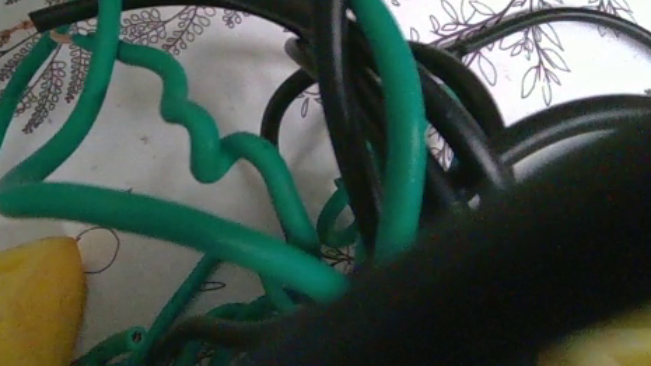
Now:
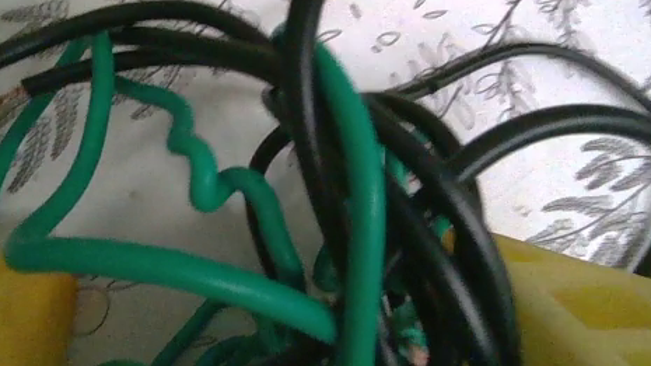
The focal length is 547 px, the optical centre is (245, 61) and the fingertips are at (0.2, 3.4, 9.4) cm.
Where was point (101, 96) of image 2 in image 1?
[106, 35]
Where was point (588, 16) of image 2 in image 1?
out of view
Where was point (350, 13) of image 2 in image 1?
out of view
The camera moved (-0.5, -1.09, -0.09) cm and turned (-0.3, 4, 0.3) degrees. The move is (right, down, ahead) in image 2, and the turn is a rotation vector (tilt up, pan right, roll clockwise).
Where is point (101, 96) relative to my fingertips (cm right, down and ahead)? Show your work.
Same point in image 1: (106, 35)
Lens distortion: small
With the camera's turn undone = (106, 35) rotated by (0.3, -4, -0.3) degrees = (64, 32)
Disparity in y = 32 - 96 = -64 px
Pixels from centre = 32 - 61 = -29 px
Depth = (focal length * move down - pixels from centre * move ahead) / disparity = (547 * (-1.09) - (-29) * (-0.09)) / (-64) = (-596.23 - 2.61) / (-64) = -598.84 / (-64) = 9.4 cm
Right of the camera = (x - centre x) * depth / focal length = (101 - 245) * 9.4 / 547 = -2.5 cm
Down from the camera = (y - centre y) * depth / focal length = (96 - 61) * 9.4 / 547 = 0.6 cm
Offset = (right, down, depth) - fingertips = (-2.5, 0.6, 9.4) - (0.2, 3.4, 9.4) = (-2.7, -2.8, 0.0) cm
Between the fingers? no
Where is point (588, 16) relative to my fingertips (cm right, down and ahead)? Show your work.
Same point in image 1: out of view, so can't triangulate
Depth by eye ~ 13.7 cm
Right of the camera = (x - centre x) * depth / focal length = (588 - 245) * 13.7 / 547 = 8.6 cm
Down from the camera = (y - centre y) * depth / focal length = (16 - 61) * 13.7 / 547 = -1.1 cm
Offset = (right, down, depth) - fingertips = (8.6, -1.1, 13.7) - (0.2, 3.4, 9.4) = (8.4, -4.5, 4.3) cm
Between the fingers? no
